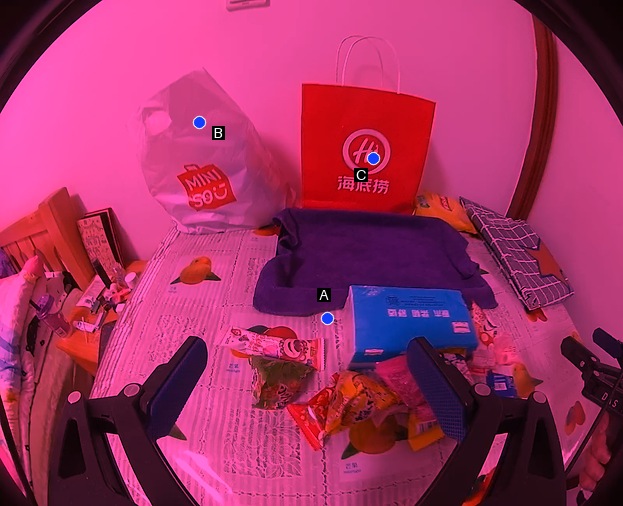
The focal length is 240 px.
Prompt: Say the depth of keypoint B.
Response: 10.5 inches

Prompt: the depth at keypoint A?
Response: 12.2 inches

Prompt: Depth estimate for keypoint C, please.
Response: 14.8 inches

